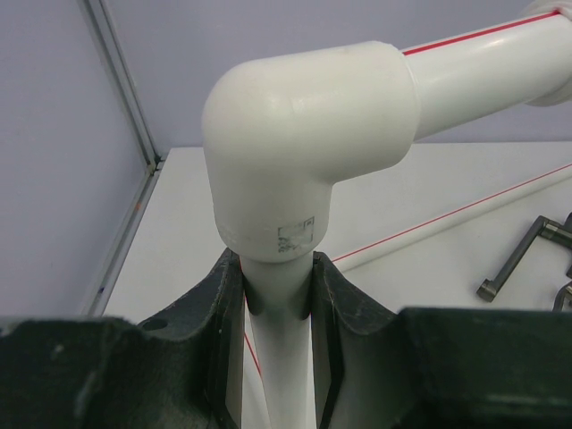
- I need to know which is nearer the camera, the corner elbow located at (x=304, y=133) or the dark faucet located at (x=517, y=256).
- the corner elbow
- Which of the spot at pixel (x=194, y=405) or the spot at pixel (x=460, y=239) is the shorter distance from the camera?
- the spot at pixel (x=194, y=405)
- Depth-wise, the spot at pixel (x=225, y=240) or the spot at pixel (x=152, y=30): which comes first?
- the spot at pixel (x=225, y=240)
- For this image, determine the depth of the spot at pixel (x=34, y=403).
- about 0.029m
